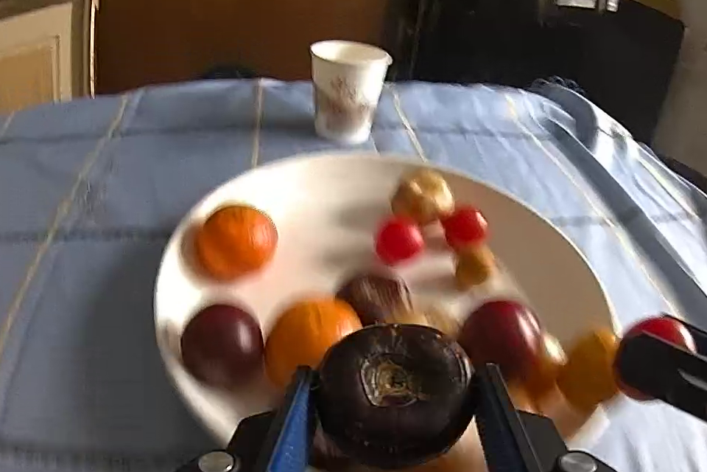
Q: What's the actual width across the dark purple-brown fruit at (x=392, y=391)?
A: 1.5in.
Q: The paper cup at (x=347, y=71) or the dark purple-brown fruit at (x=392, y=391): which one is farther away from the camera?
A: The paper cup.
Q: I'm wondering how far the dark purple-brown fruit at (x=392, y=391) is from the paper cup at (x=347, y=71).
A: 12.9in.
